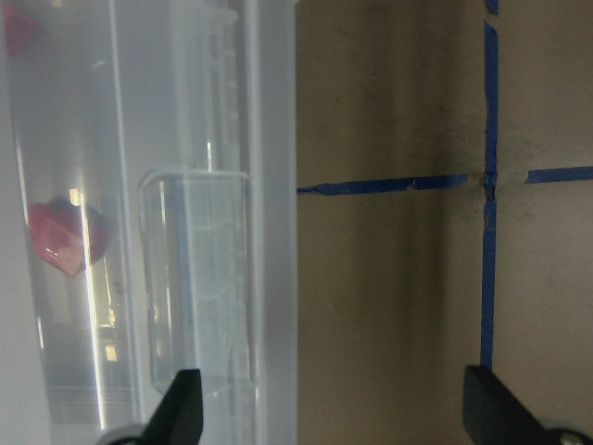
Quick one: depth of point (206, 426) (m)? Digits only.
0.331

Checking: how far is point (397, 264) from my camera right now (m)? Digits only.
0.346

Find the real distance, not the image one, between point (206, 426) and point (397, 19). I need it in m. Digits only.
0.339

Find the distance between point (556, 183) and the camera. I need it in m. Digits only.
0.334

